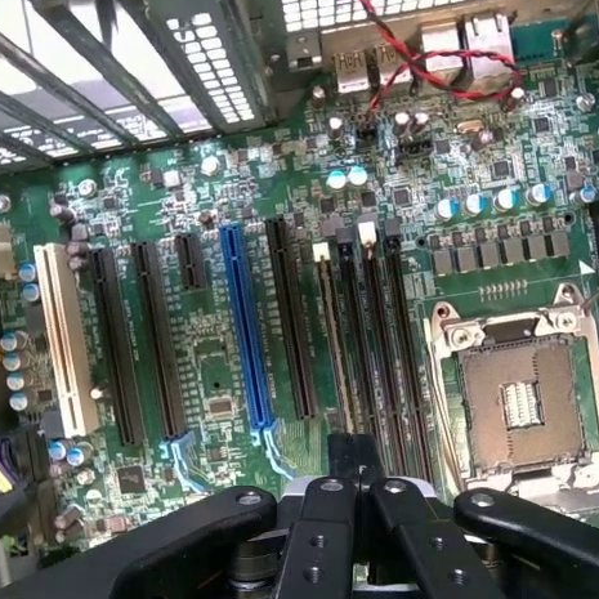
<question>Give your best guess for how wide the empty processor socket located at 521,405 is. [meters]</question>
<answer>About 0.048 m.</answer>
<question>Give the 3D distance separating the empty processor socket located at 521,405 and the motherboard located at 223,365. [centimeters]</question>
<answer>Approximately 13.6 cm.</answer>
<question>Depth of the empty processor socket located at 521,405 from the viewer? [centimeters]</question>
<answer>Roughly 22.7 cm.</answer>
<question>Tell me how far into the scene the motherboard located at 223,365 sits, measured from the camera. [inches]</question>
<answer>9.2 in or so.</answer>
